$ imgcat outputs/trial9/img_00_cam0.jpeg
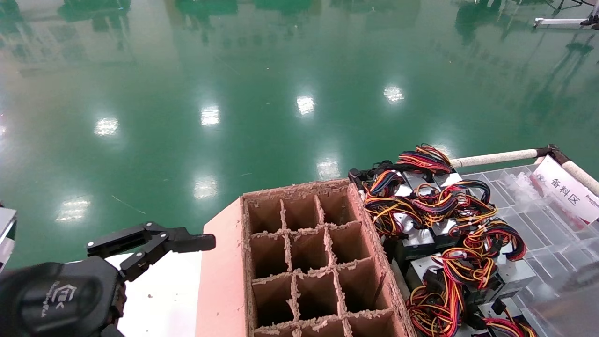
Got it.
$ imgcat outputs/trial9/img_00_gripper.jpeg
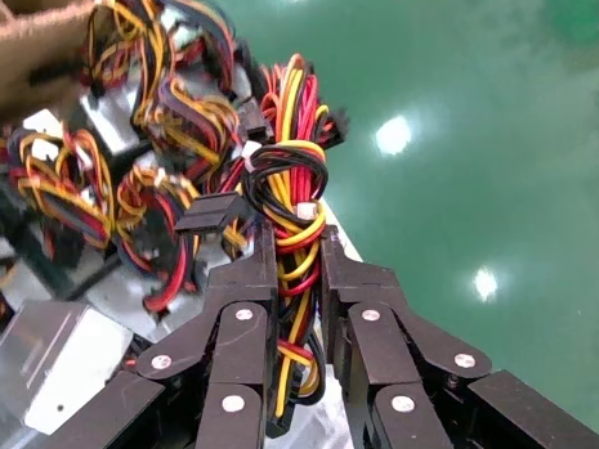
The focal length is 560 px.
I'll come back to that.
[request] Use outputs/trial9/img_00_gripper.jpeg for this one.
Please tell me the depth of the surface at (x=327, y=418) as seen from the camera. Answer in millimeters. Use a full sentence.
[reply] The estimated depth of the surface at (x=327, y=418) from the camera is 782 mm.
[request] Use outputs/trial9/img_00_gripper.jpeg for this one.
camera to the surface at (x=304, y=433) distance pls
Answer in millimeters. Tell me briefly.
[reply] The surface at (x=304, y=433) is at a depth of 750 mm.
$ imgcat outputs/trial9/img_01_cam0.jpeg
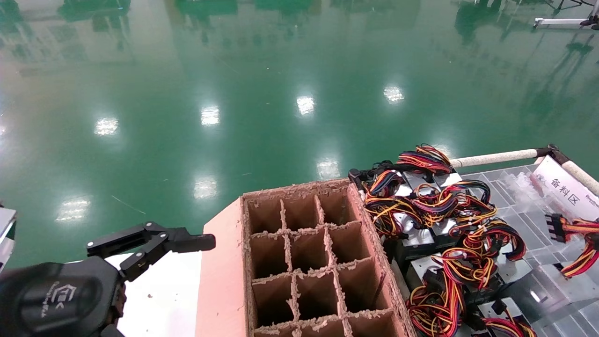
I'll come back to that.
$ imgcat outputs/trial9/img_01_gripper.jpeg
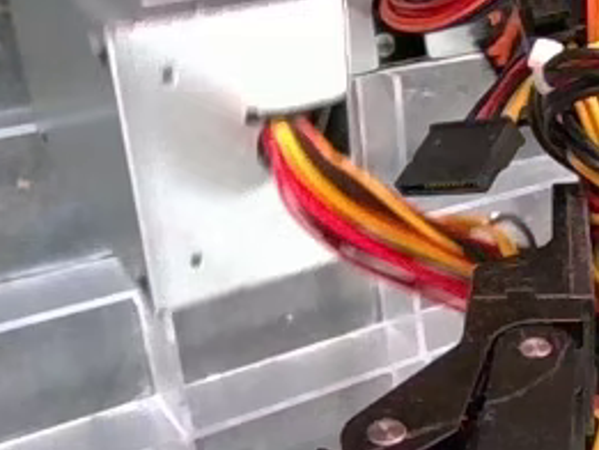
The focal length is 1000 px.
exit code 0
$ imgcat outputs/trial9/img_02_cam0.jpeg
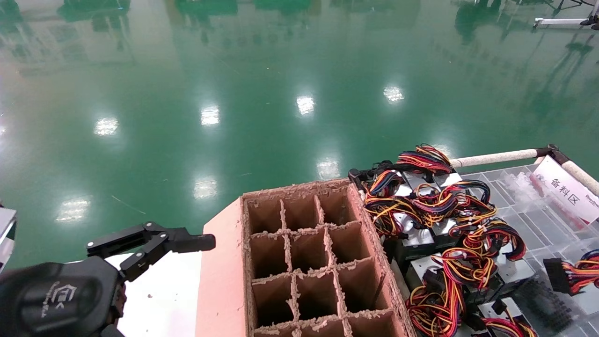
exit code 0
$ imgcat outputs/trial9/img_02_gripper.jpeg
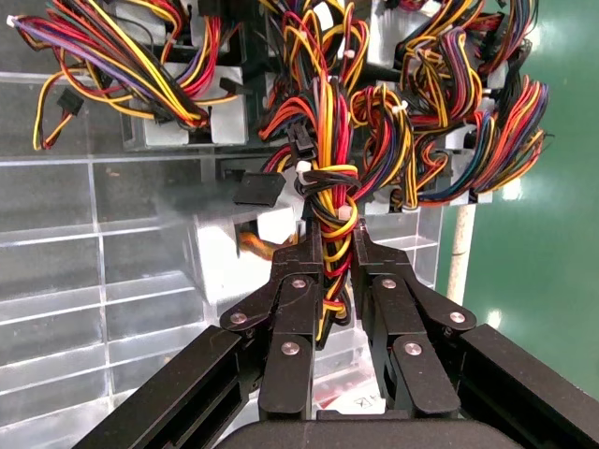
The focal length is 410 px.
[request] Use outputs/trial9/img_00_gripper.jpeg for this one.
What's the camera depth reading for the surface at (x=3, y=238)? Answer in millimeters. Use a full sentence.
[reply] The surface at (x=3, y=238) appears at a camera distance of 471 mm.
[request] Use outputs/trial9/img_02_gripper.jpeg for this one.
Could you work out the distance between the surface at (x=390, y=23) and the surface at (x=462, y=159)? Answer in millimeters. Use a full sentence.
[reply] The distance from the surface at (x=390, y=23) to the surface at (x=462, y=159) is 194 mm.
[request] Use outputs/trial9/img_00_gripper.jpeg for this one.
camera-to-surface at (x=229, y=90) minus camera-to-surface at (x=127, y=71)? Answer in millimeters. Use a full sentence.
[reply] From the viewpoint, the surface at (x=229, y=90) is farther than the surface at (x=127, y=71) by approximately 88 mm.
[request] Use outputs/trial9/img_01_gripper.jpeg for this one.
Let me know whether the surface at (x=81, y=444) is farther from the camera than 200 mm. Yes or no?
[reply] Yes
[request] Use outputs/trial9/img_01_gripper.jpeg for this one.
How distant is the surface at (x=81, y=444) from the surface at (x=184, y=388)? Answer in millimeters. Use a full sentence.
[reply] The surface at (x=184, y=388) and the surface at (x=81, y=444) sit about 51 mm from each other.
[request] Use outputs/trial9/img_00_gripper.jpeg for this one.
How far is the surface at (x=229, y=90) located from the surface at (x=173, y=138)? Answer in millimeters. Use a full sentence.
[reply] Taking depth into account, the surface at (x=229, y=90) and the surface at (x=173, y=138) are 116 mm apart.
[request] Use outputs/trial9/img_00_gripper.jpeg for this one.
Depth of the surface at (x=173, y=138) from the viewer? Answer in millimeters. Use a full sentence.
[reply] The surface at (x=173, y=138) appears at a camera distance of 552 mm.
